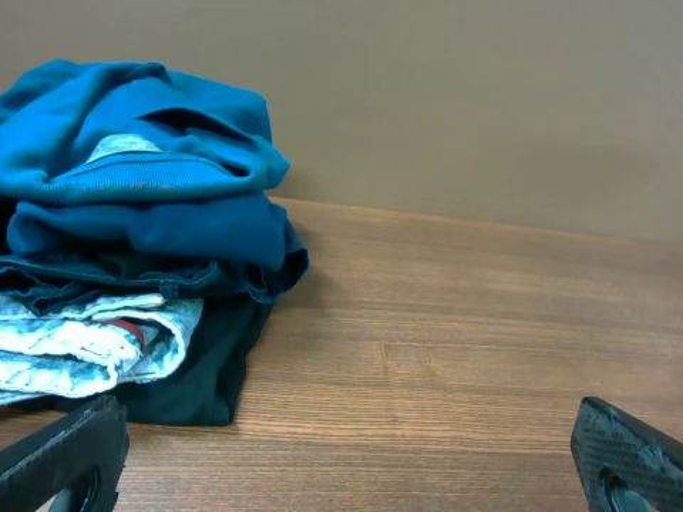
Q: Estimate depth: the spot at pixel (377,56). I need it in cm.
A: 53.2 cm
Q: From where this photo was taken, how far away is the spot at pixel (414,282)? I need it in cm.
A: 47.7 cm
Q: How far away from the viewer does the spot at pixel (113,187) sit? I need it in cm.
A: 25.9 cm
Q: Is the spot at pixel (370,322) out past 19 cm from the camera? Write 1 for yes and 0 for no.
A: 1
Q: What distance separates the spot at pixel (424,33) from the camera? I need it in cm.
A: 52.0 cm
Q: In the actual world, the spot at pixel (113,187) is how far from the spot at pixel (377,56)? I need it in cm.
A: 37.5 cm
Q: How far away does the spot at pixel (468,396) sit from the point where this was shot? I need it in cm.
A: 34.7 cm
